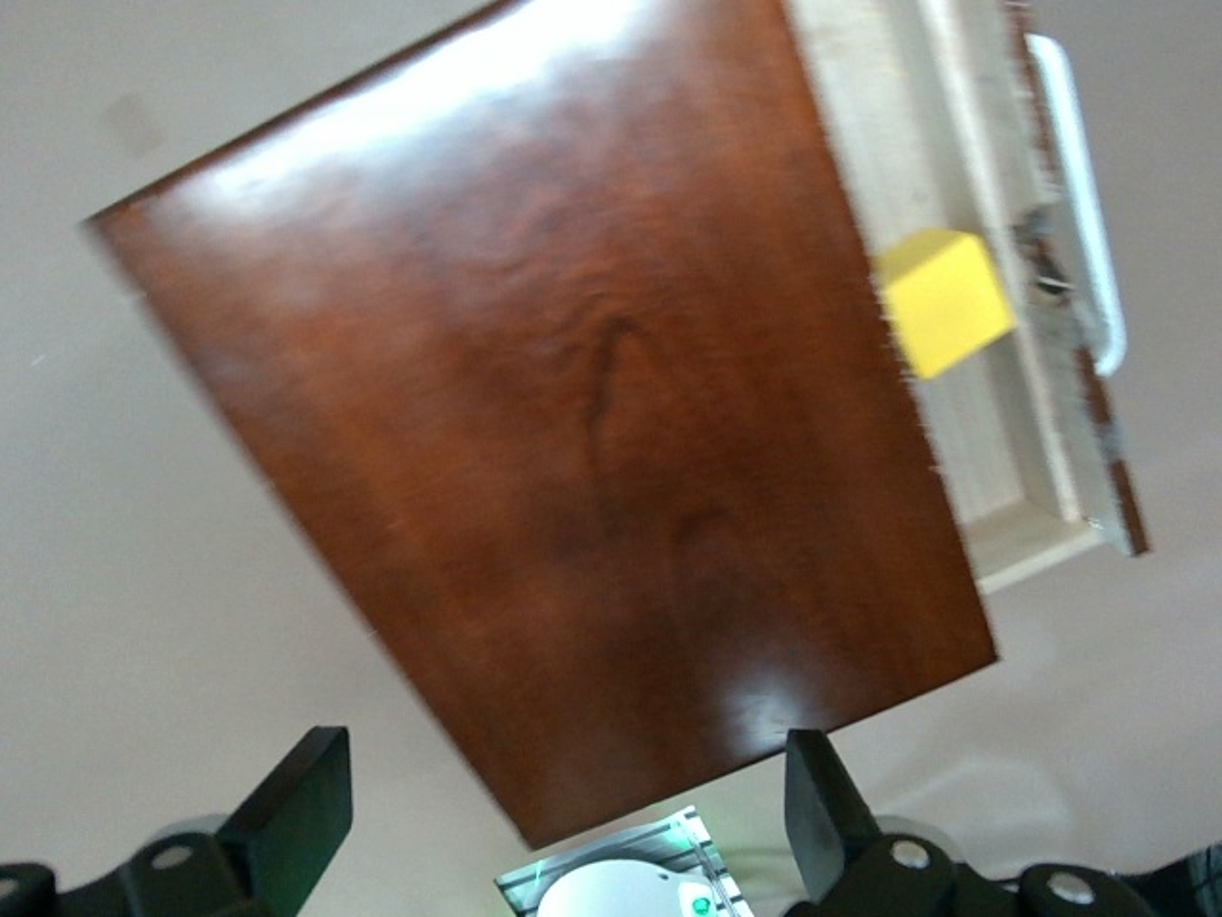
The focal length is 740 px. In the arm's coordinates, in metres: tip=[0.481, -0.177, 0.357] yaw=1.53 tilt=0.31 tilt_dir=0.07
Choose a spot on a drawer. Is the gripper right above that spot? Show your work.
Drawer: at (993, 480)
Spot straight below the gripper: (576, 475)
Error right in the image: about 0.230 m
Error up in the image: about -0.050 m
Image right, in the arm's axes = (cos(yaw), sin(yaw)) = (cos(1.53), sin(1.53)) = (0.041, 0.999)
Image up, in the arm's axes = (-sin(yaw), cos(yaw)) = (-0.999, 0.041)
Move = error right * image right + error up * image up = 0.230 * (0.041, 0.999) + (-0.050) * (-0.999, 0.041) = (0.059, 0.228) m
Target = tip + move = (0.481, -0.177) + (0.059, 0.228) = (0.540, 0.051) m
Distance to move = sqrt(0.059^2 + 0.228^2) = 0.236 m
Lined up (within 0.02 m)? 0.236 >= 0.02, so no
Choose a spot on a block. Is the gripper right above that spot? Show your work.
Block: at (948, 302)
Spot straight below the gripper: (576, 475)
Error right in the image: about 0.175 m
Error up in the image: about 0.056 m
Image right, in the arm's axes = (cos(yaw), sin(yaw)) = (cos(1.53), sin(1.53)) = (0.041, 0.999)
Image up, in the arm's axes = (-sin(yaw), cos(yaw)) = (-0.999, 0.041)
Move = error right * image right + error up * image up = 0.175 * (0.041, 0.999) + 0.056 * (-0.999, 0.041) = (-0.049, 0.177) m
Target = tip + move = (0.481, -0.177) + (-0.049, 0.177) = (0.432, 0.000) m
Distance to move = sqrt((-0.049)^2 + 0.177^2) = 0.184 m
Lined up (within 0.02 m)? 0.184 >= 0.02, so no
